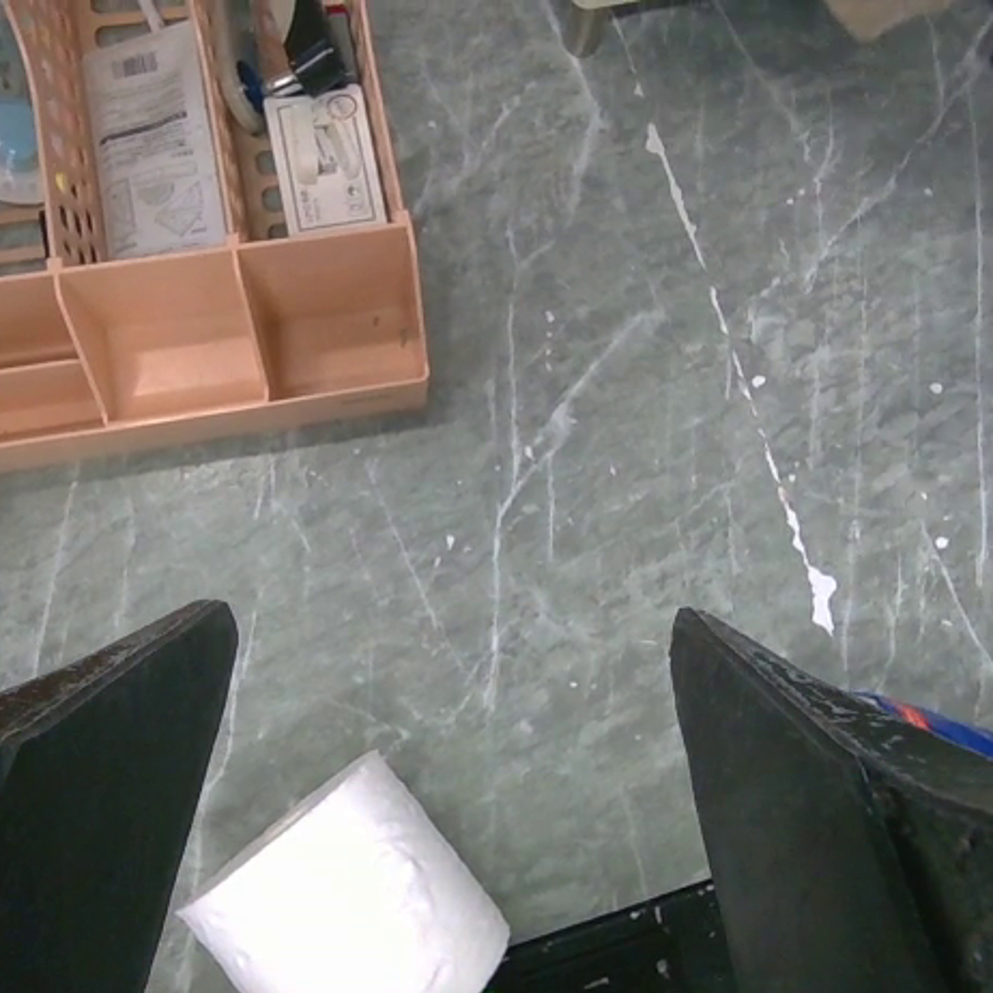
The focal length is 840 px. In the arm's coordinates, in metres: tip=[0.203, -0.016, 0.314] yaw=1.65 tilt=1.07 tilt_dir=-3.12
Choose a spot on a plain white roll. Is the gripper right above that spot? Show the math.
Plain white roll: pixel (349, 923)
Where the gripper would land: (431, 667)
Offset right in the picture ≈ -0.033 m
Offset up in the picture ≈ -0.103 m
Picture right, in the arm's axes = (cos(yaw), sin(yaw)) = (cos(1.65), sin(1.65)) = (-0.079, 0.997)
Picture up, in the arm's axes = (-sin(yaw), cos(yaw)) = (-0.997, -0.079)
Move = offset right · picture right + offset up · picture up = -0.033 · (-0.079, 0.997) + (-0.103) · (-0.997, -0.079) = (0.105, -0.025) m
Goal = tip + move = (0.203, -0.016) + (0.105, -0.025) = (0.308, -0.041) m
Length of the move = √(0.105² + (-0.025)²) = 0.108 m
Lined up (within 0.02 m)? 0.108 ≥ 0.02, so no
